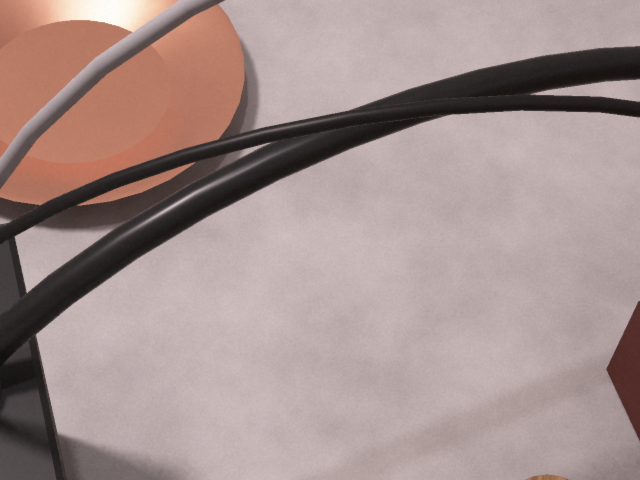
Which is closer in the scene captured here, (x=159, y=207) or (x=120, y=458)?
(x=159, y=207)

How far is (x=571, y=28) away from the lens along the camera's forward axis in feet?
2.25

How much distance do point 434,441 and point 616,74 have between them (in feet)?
0.64

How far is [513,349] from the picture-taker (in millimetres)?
576

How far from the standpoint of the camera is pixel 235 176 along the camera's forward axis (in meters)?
0.37

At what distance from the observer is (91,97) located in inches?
25.04

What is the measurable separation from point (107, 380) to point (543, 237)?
205 millimetres

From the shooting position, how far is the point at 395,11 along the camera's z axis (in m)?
0.69

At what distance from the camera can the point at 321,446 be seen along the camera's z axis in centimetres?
54.4

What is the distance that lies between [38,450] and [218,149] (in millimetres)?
129

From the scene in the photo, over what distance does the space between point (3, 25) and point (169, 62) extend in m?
0.08

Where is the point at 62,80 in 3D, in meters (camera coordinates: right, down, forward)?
(-0.122, -0.076, 0.641)

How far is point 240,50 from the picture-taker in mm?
639

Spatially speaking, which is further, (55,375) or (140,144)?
(140,144)

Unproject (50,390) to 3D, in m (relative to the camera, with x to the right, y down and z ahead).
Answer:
(-0.110, 0.061, 0.551)

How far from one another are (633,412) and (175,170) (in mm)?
221

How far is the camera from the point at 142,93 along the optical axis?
63.9cm

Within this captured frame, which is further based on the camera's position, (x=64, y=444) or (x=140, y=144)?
(x=140, y=144)

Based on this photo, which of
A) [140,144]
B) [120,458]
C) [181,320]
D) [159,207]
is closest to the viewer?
[159,207]

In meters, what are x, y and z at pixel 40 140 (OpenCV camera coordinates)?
(-0.128, -0.046, 0.620)

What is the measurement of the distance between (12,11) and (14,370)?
12.27 inches

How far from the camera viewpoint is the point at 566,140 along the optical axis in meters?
0.64

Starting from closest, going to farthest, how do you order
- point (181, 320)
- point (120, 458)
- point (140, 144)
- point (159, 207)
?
point (159, 207) < point (120, 458) < point (181, 320) < point (140, 144)
